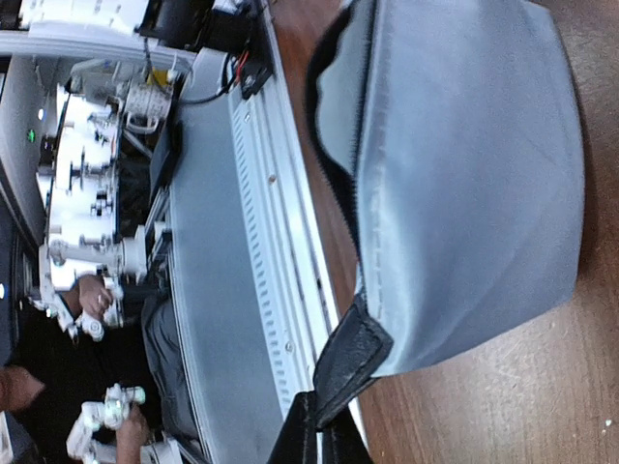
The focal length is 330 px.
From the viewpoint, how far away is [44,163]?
2.748 metres

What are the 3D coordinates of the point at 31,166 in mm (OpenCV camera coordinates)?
(-3247, -724, 2743)

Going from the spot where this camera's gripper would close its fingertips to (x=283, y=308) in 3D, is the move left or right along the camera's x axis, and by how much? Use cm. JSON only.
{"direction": "left", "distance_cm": 3.2}

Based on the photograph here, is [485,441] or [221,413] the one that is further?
[221,413]

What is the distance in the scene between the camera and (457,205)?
0.067 metres

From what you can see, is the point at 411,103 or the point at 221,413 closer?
the point at 411,103

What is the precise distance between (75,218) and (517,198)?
12.460 feet

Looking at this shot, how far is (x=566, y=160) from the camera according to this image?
0.098m

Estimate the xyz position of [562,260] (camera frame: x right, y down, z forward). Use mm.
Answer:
(92, 11, 97)

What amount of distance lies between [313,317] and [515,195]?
0.771ft

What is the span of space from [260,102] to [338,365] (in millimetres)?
363

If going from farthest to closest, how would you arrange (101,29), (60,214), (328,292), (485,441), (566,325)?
(60,214) → (101,29) → (328,292) → (485,441) → (566,325)

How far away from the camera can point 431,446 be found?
18.3cm

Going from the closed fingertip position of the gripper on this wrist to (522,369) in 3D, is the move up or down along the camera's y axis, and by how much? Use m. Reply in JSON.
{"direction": "down", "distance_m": 0.022}

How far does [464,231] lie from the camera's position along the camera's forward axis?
0.068 metres

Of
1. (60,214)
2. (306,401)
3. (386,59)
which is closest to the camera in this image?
(386,59)

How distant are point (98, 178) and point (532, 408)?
149.68 inches

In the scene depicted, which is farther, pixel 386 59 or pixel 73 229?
pixel 73 229

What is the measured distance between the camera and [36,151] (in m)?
2.780

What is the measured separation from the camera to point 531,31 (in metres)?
0.107

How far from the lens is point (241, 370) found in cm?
41.3

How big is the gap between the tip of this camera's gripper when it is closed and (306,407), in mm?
15

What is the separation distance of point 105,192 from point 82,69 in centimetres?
247.0

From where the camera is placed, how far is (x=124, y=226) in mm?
3142

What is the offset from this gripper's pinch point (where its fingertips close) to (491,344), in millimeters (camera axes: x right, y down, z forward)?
(99, 10, 68)

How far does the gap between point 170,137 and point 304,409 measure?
0.697 meters

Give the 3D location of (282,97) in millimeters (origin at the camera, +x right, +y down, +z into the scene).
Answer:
(-34, -143, 334)
